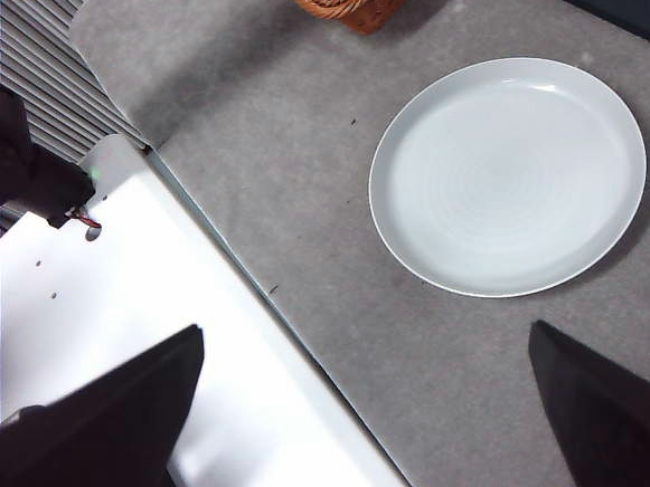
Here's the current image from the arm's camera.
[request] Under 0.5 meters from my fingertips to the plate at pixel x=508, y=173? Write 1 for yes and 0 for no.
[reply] 1
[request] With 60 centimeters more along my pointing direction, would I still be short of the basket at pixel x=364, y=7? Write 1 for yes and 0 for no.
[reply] 0
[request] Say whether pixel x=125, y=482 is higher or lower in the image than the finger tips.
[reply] lower
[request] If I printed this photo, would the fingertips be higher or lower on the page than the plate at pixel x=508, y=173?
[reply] lower
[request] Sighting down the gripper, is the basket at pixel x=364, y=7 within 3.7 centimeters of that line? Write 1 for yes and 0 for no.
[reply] 0
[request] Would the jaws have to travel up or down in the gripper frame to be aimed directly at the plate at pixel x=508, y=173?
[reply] down
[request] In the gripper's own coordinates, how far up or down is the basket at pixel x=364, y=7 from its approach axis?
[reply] up: 0.083 meters
